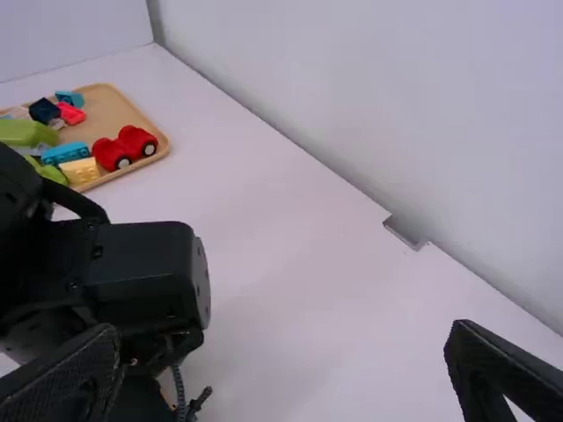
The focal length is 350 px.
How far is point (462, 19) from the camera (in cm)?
35.8
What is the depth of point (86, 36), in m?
0.73
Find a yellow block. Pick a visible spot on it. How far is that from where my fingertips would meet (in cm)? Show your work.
Where the fingertips would meet: at (285, 341), depth ≈ 9.5 cm
Yellow block: at (83, 170), depth ≈ 49.5 cm
Forward = object depth − fingertip depth = 49.5 − 9.5 = 40.0 cm
Right of the fingertips ≈ -28.9 cm
Down from the fingertips ≈ -9.9 cm
Total distance = √(forward² + right² + down²) = √(40.0² + (-28.9)² + (-9.9)²) = 50.3 cm
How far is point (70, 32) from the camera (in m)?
0.71
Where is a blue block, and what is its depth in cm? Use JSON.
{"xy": [71, 97], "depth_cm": 61.6}
